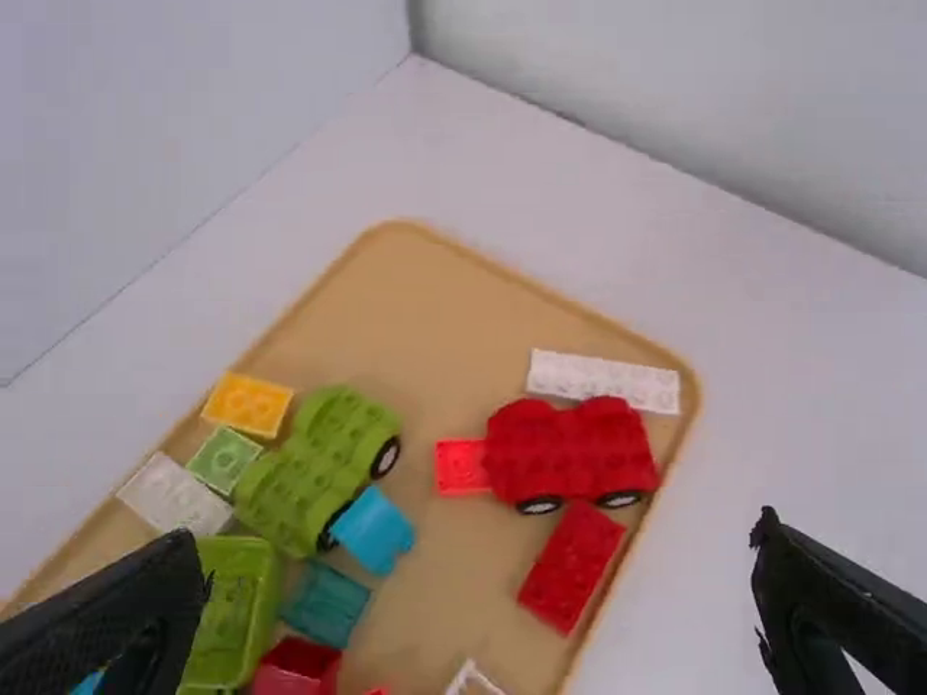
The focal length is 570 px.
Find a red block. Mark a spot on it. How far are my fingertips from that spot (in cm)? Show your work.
Where the fingertips would meet: pixel (478, 558), depth ≈ 9.5 cm
Red block: pixel (575, 569), depth ≈ 29.4 cm
Forward = object depth - fingertip depth = 29.4 - 9.5 = 19.9 cm
Right of the fingertips ≈ 5.1 cm
Down from the fingertips ≈ 7.8 cm
Distance = √(forward² + right² + down²) = √(19.9² + 5.1² + 7.8²) = 22.0 cm
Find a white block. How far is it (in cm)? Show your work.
Location: (601, 382)
Edges: (529, 370), (679, 394)
Span in the image = √((679 - 529)² + (394 - 370)²) = 152 px
Physical span ≈ 9.7 cm
Distance = focal length · physical span / span in the image = 570 · 9.7 / 152 = 36.4 cm
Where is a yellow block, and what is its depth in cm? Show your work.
Location: (248, 403)
Edges: (239, 429), (255, 378)
Span in the image = √((255 - 239)² + (429 - 378)²) = 53 px
Physical span ≈ 3.2 cm
Distance = focal length · physical span / span in the image = 570 · 3.2 / 53 = 34.4 cm
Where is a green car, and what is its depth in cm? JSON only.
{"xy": [320, 466], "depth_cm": 31.5}
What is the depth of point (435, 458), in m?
0.330
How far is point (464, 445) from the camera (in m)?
0.335
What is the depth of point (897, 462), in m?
0.347
